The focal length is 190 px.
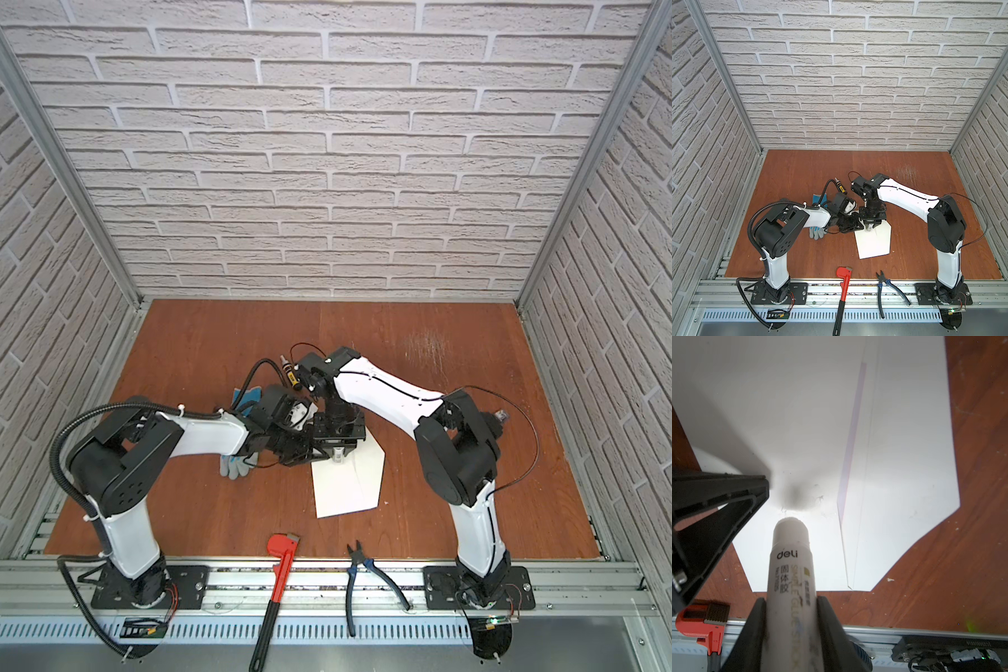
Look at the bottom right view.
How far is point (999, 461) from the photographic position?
0.483 ft

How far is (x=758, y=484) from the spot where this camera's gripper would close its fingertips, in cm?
6.7

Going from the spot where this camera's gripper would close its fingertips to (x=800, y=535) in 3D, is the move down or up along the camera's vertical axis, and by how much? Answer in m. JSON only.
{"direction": "up", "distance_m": 0.031}

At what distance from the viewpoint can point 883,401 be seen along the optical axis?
4.28 inches

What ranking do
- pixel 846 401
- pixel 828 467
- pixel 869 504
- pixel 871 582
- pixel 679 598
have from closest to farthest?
pixel 679 598
pixel 846 401
pixel 828 467
pixel 869 504
pixel 871 582

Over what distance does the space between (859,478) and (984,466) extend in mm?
78

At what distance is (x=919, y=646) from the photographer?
0.998ft

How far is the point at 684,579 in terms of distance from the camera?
0.079 metres

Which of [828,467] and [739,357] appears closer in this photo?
[739,357]

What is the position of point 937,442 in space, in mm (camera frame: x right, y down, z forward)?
(55, -34, 130)

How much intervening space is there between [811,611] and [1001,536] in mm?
179

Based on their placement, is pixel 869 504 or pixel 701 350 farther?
pixel 869 504

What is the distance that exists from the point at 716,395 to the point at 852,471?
0.092 m

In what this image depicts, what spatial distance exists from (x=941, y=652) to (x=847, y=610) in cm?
16.5

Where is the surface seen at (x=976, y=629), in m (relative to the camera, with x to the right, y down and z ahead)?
(0.174, 0.156, 0.311)

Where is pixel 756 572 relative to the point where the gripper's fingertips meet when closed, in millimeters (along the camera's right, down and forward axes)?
(-59, 17, 88)

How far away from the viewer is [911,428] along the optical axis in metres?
0.121

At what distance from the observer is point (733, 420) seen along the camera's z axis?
0.097 m

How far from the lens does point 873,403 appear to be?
108 mm

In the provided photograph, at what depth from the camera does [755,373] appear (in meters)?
0.087

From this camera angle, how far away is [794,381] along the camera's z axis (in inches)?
3.66

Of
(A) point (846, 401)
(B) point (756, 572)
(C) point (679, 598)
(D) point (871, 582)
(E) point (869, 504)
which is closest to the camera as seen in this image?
(C) point (679, 598)

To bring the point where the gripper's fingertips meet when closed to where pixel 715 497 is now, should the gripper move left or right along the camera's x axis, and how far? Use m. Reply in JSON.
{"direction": "left", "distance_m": 0.037}

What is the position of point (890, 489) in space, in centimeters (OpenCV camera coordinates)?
(3.3, -1.0, 14.4)

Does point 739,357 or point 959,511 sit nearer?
point 739,357

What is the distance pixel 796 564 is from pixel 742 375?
95 millimetres

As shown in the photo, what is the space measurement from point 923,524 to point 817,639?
0.415 ft
